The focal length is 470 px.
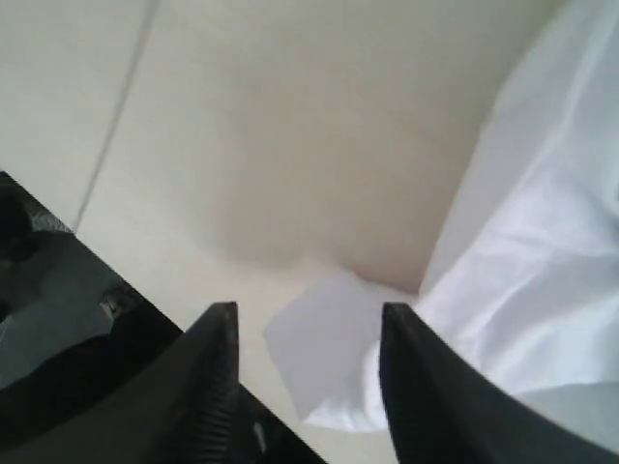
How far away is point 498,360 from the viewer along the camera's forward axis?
21.3 cm

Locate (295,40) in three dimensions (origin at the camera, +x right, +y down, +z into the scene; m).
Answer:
(-0.005, -0.075, 0.209)

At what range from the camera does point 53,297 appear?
1324 mm

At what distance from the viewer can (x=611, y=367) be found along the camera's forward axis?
206 millimetres

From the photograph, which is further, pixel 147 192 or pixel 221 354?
pixel 147 192

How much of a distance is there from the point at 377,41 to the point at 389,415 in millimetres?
145

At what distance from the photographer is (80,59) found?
255 mm

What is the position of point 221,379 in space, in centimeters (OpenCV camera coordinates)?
(-1.8, 3.5, 10.0)

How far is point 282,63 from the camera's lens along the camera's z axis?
215 millimetres

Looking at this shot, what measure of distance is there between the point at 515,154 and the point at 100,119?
0.703 feet

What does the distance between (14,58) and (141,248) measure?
0.129 meters

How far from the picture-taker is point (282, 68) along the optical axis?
0.709 ft

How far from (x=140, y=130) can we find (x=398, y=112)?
14.1cm

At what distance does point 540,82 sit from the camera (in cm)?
18.1

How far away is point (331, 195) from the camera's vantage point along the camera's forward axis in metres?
0.232

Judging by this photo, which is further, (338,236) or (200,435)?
(338,236)

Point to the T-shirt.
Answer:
(330, 339)

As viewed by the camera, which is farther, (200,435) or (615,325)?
(615,325)
